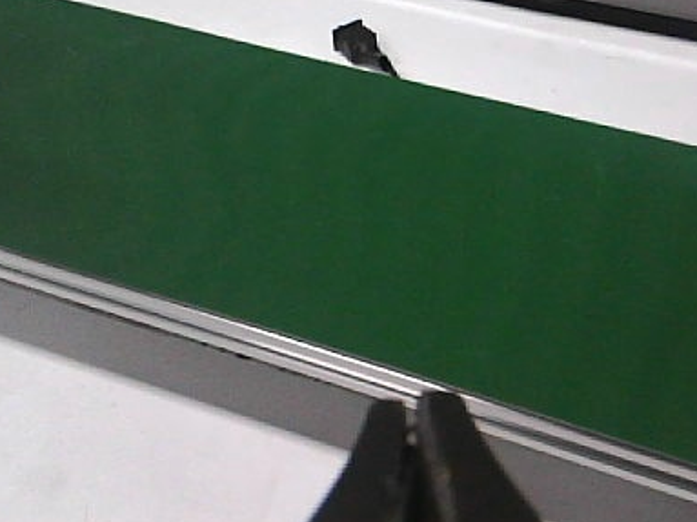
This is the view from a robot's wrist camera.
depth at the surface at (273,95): 15.9 in.
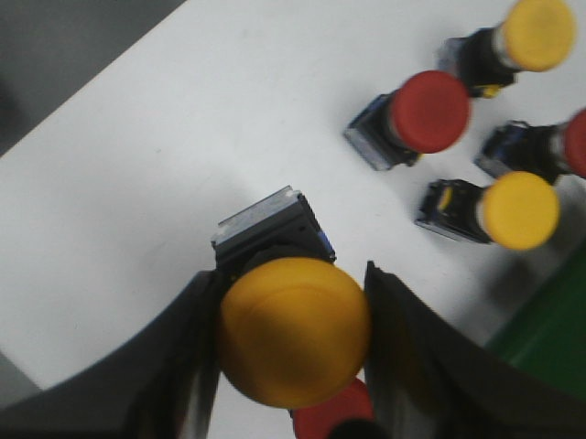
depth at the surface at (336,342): 4.2 in.
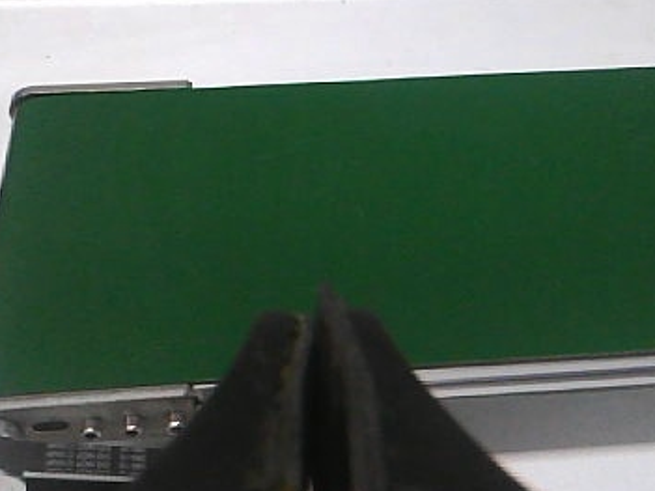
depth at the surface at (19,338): 12.8 in.
